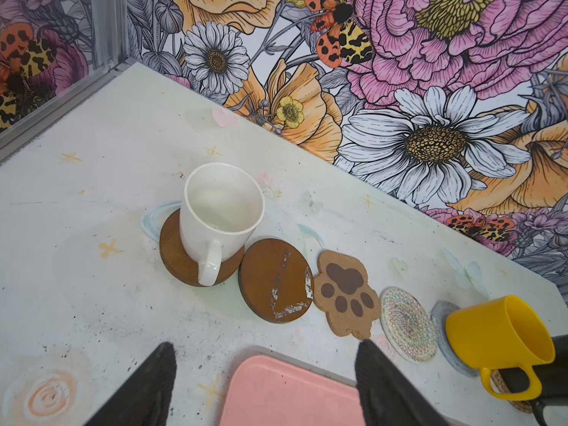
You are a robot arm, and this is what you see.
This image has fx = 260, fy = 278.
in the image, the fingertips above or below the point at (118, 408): Above.
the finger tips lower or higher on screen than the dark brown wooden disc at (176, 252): Lower.
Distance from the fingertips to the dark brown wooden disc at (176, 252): 0.24 m.
